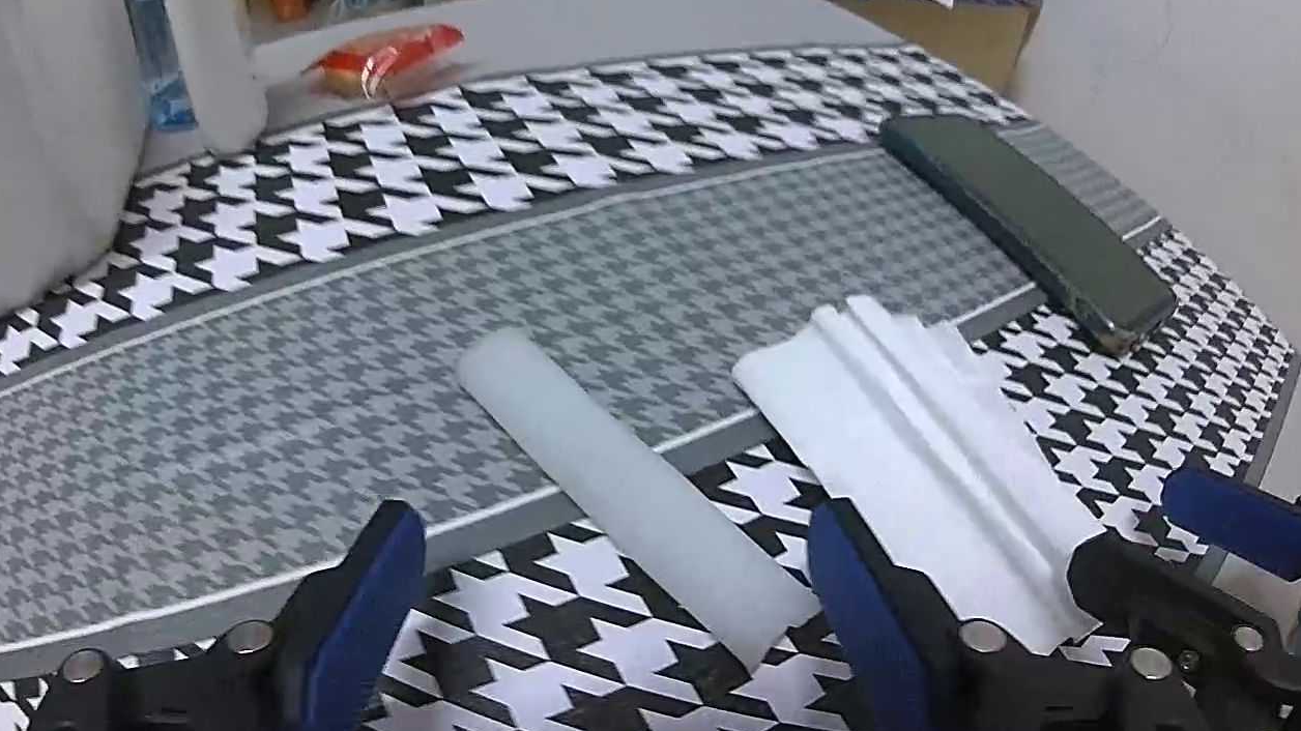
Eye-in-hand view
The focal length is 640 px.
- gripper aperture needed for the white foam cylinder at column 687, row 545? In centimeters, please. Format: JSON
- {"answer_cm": 2.2}
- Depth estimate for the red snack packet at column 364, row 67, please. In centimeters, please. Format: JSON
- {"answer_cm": 28.8}
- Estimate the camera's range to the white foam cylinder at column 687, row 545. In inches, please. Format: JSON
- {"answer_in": 5.3}
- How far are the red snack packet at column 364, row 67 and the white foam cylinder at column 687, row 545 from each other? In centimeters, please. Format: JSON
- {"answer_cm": 28.0}
